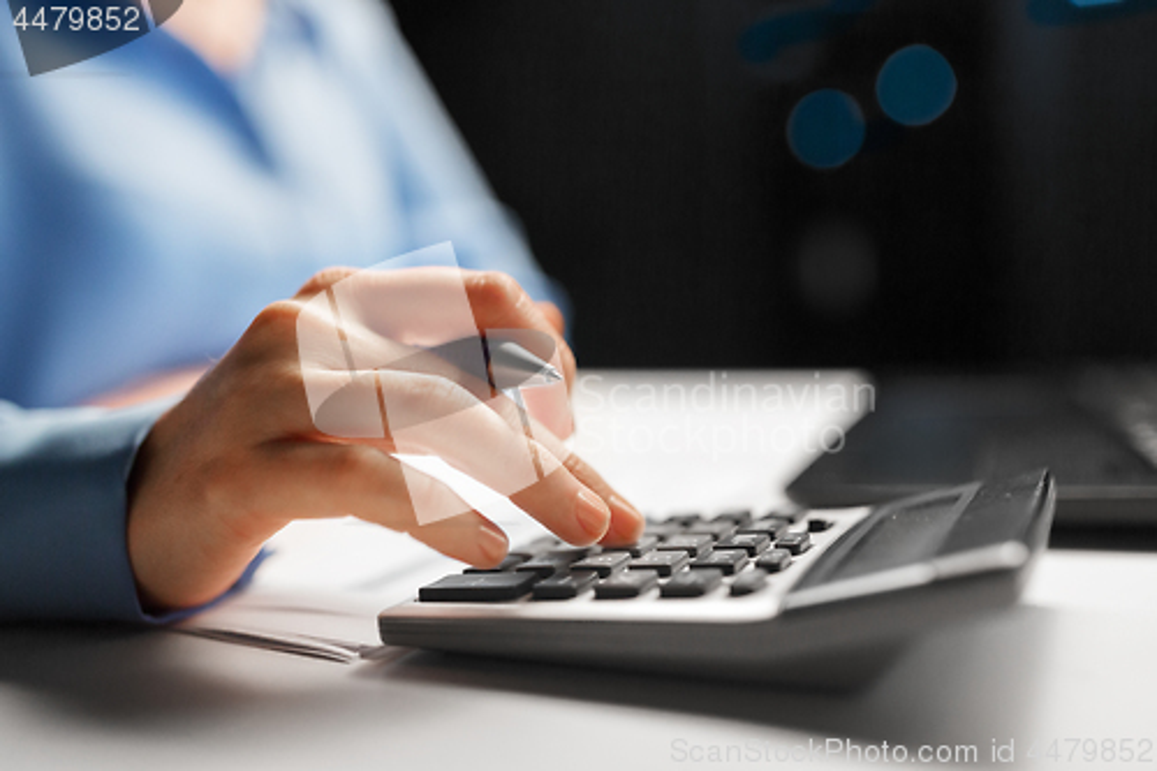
(1) whats closer to the camera the spot at pixel (1135, 535) or the calculator at (748, 589)
Solution: calculator at (748, 589)
(2) Which one is less deep in the scene, the spot at pixel (723, 637) or the spot at pixel (470, 313)?
Solution: spot at pixel (723, 637)
(3) If I'm looking through this camera, how far away is the black calculator key at (480, 586) in cm?
Solution: 29.2
(4) Where along the depth axis is the spot at pixel (445, 612), counting from the camera in cm?
Solution: 28.8
